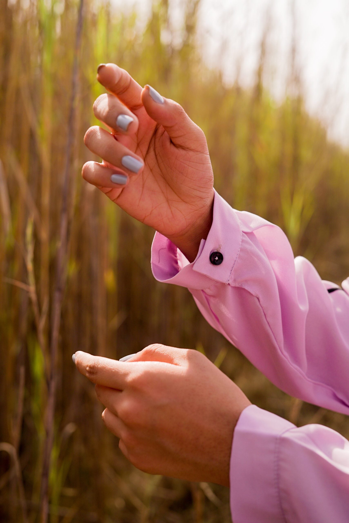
Query: In the real world, how wide is the shirt cuff @ (201, 264)?
Options: 37 mm | 19 mm | 148 mm | 74 mm
Result: 74 mm
Query: Say the depth of the shirt cuff @ (201, 264).
Options: 240 mm | 469 mm | 918 mm
Result: 469 mm
